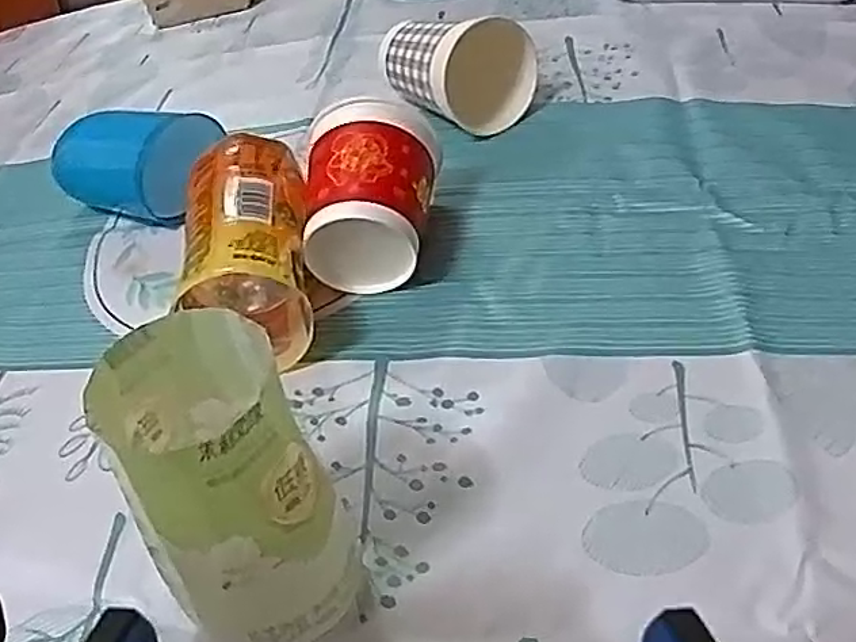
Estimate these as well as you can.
[request] If I put my fingers on the left side of the red cup at (369,149), from the camera's view, are they between the red cup at (369,149) and the blue plastic cup at (121,161)?
[reply] yes
[request] Which way in the image would the red cup at (369,149) need to slide to cover the blue plastic cup at (121,161), right or left?
[reply] left
